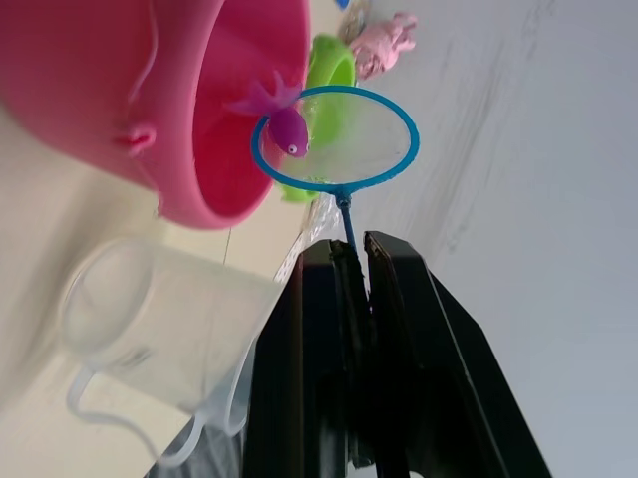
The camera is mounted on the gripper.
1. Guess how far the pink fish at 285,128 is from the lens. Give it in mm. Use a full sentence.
The pink fish at 285,128 appears at a camera distance of 181 mm.
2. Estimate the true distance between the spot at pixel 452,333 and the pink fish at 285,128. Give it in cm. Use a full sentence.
The Euclidean distance from the spot at pixel 452,333 to the pink fish at 285,128 measures 14.0 cm.
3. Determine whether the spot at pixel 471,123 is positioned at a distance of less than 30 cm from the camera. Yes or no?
No
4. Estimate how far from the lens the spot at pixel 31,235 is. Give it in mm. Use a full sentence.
The z-distance from the camera to the spot at pixel 31,235 is 208 mm.
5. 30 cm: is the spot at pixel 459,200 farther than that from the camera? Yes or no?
Yes
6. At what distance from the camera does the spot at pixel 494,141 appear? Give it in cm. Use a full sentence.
The z-distance from the camera to the spot at pixel 494,141 is 69.0 cm.
